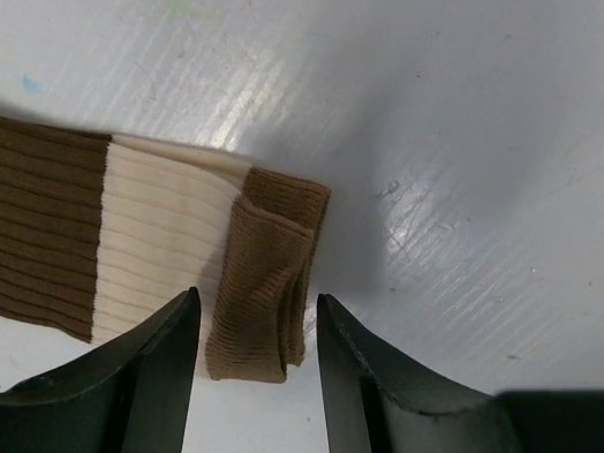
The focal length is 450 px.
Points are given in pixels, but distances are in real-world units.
> Distance between the point at (266, 59) and the point at (466, 272) please
roughly 95 millimeters
> Determine whether the point at (466, 272) is positioned farther from the camera than the point at (354, 379). Yes or no?
yes
> please estimate depth for the point at (65, 190)
roughly 149 millimeters
> At what distance from the camera does the point at (194, 145) appear?
roughly 148 millimeters
> How far are the point at (194, 145) and the point at (62, 256) from each other?
roughly 63 millimeters
> Depth reading at the point at (520, 243)?
roughly 151 millimeters
> dist the point at (520, 243) to the point at (354, 379)?
roughly 96 millimeters
